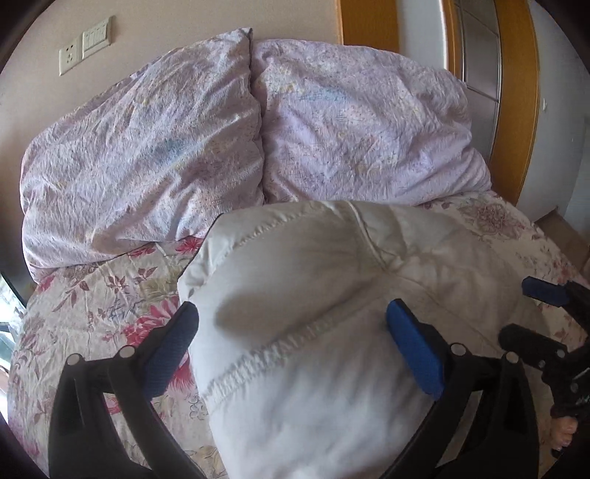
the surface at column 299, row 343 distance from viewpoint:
4.1in.
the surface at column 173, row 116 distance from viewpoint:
10.5in.
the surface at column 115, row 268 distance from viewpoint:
11.2in.
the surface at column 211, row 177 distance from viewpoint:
11.9in.
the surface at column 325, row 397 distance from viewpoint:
3.4in.
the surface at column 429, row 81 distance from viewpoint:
13.0in.
